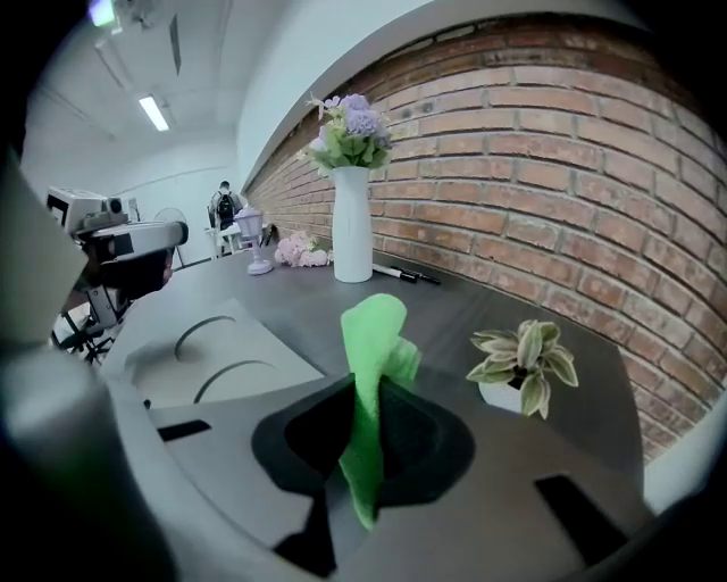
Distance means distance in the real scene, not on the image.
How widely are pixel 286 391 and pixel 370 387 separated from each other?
6.3cm

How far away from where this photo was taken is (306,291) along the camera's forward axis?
0.347 metres

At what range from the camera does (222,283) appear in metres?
0.388

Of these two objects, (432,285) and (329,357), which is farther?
(432,285)

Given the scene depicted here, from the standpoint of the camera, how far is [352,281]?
37.9cm

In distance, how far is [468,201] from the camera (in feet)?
1.112

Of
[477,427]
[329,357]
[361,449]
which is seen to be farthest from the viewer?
[329,357]

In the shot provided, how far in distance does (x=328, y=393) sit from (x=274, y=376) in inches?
2.80

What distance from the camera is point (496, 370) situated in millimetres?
105

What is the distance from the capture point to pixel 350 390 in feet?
0.296

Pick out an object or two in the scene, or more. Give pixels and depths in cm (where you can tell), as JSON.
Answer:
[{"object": "box", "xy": [209, 348]}, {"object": "cloth", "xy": [372, 374], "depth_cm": 9.6}]

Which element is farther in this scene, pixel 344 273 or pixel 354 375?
pixel 344 273

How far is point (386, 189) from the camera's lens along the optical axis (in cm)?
50.1

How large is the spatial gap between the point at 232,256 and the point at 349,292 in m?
0.640

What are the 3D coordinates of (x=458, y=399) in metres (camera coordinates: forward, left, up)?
(0.142, -0.090, -0.107)

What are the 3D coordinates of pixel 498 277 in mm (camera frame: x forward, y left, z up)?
(341, -301, 31)

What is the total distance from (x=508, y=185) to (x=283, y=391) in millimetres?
481

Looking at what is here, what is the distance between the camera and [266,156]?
1191 millimetres
